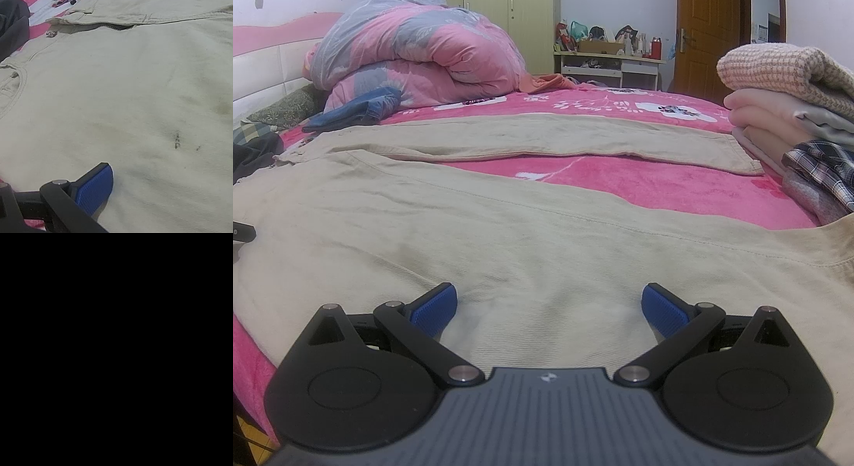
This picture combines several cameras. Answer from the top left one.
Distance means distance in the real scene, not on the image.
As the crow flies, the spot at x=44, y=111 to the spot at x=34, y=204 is 5 inches.
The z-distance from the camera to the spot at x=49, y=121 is 8 inches.
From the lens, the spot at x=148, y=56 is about 10 inches away.
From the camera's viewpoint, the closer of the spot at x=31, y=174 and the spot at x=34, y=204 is the spot at x=34, y=204.
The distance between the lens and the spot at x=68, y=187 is 4 inches.
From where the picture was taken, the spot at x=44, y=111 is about 9 inches away.
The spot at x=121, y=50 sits 11 inches from the camera.
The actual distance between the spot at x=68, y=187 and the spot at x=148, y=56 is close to 7 inches.
